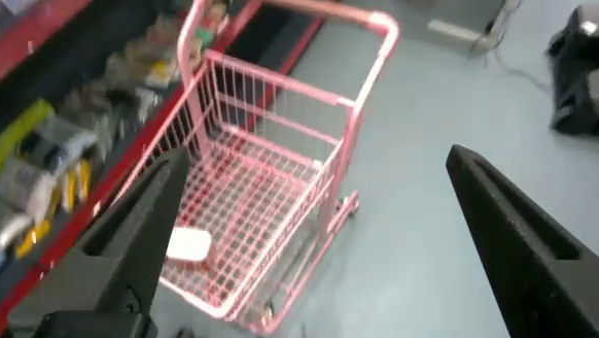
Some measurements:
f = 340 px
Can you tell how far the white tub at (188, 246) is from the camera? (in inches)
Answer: 25.8in.
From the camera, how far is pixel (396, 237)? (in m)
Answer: 1.330m.
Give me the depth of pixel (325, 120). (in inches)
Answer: 62.3in.
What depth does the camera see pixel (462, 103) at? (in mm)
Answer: 1604mm.
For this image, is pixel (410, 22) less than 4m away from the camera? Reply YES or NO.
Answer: YES.
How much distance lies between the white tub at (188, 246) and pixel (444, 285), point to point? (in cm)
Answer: 98.1cm.
